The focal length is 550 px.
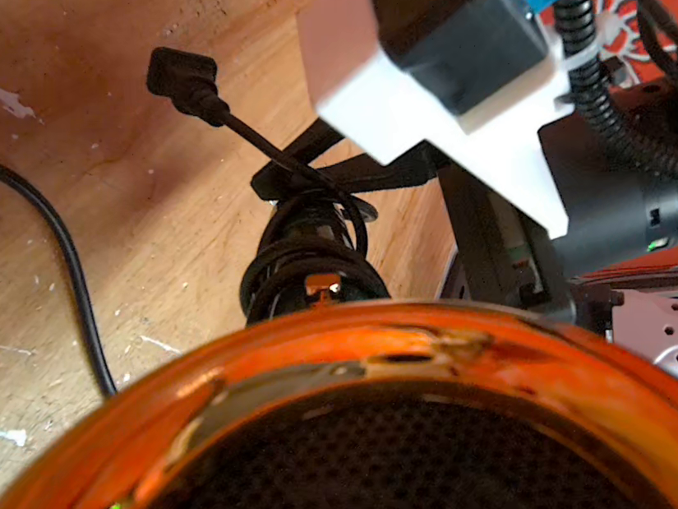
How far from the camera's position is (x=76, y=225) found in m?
0.25

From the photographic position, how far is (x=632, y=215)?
18.5cm

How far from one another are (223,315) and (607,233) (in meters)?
0.20

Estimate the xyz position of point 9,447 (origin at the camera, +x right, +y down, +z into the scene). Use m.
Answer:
(-0.117, 0.065, 0.219)

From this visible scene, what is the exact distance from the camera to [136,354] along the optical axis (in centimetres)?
26.2

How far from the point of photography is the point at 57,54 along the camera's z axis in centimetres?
25.1

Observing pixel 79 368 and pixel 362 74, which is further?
pixel 79 368

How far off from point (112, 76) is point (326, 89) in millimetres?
181

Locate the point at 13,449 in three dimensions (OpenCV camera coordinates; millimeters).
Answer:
(-116, 66, 220)

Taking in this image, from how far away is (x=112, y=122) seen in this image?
266 millimetres

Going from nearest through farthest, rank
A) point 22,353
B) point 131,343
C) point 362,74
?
point 362,74, point 22,353, point 131,343

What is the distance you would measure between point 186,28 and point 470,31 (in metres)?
0.23

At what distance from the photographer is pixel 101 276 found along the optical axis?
0.25 metres

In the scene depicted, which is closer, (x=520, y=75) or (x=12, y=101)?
(x=520, y=75)

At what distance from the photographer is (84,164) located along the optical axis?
253 millimetres

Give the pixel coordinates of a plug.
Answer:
(182,76)

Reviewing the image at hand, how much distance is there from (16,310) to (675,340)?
0.40 meters

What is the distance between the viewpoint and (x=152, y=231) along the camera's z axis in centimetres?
27.6
